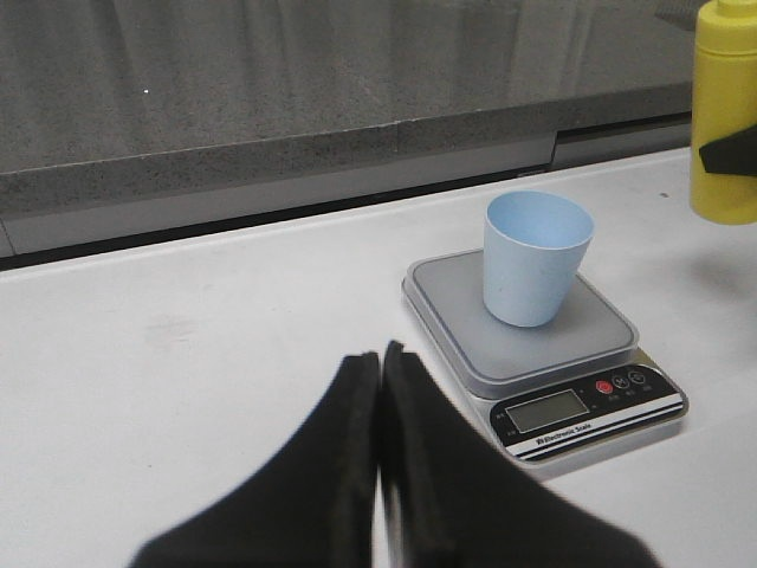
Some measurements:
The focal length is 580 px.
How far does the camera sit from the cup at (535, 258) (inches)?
15.3 in

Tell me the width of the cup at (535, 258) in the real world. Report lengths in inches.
2.5 in

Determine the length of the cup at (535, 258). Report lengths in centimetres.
10.1 cm

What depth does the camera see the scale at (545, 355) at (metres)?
0.417 m

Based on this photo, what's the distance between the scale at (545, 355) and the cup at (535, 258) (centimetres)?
7.7 cm

